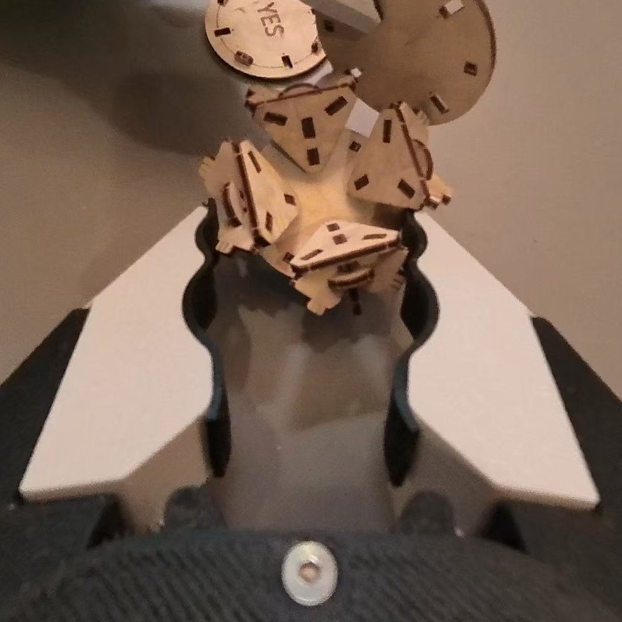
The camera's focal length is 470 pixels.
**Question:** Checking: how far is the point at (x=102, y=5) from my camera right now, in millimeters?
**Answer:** ~172 mm.

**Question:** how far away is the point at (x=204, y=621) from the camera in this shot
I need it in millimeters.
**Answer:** ~51 mm.

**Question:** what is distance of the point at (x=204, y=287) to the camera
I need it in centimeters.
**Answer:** ~10.2 cm.

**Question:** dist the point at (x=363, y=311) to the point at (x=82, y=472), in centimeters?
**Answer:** ~11.2 cm.

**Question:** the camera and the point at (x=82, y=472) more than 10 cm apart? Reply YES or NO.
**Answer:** NO.

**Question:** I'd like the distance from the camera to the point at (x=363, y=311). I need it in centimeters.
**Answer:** ~16.5 cm.

